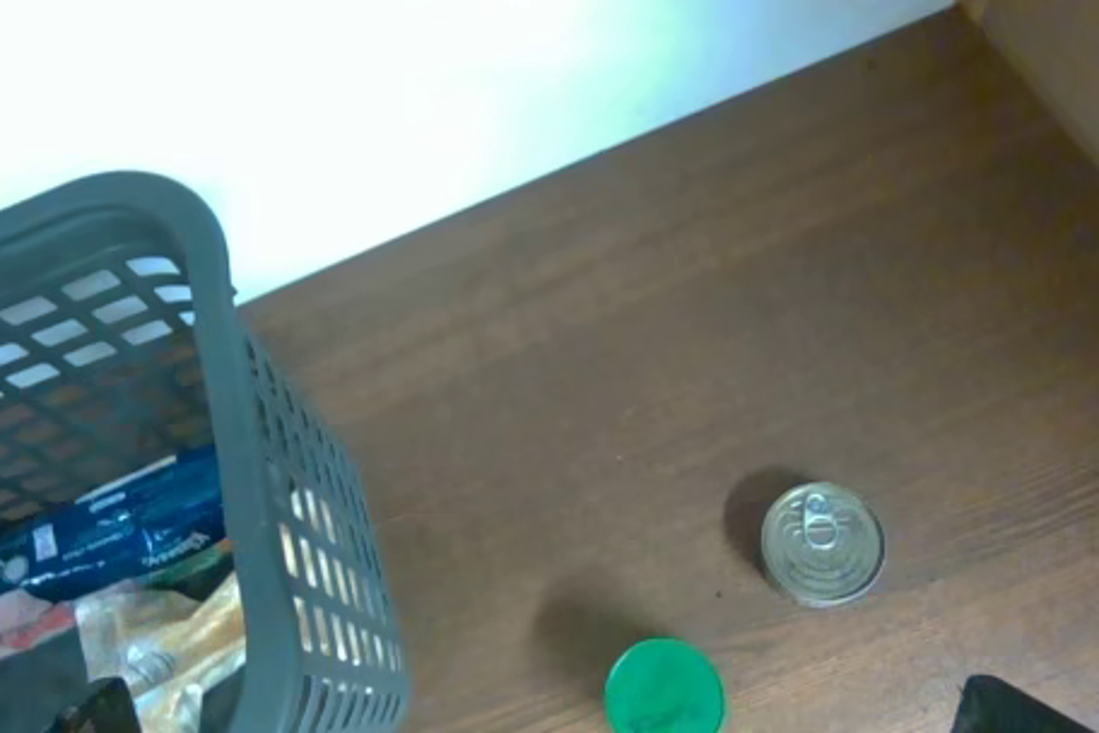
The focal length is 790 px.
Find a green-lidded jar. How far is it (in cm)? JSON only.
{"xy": [668, 707], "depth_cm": 42.5}
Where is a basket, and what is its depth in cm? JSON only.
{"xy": [32, 358], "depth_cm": 43.4}
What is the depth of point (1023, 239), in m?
0.576
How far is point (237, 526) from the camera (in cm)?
28.5
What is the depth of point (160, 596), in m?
0.530
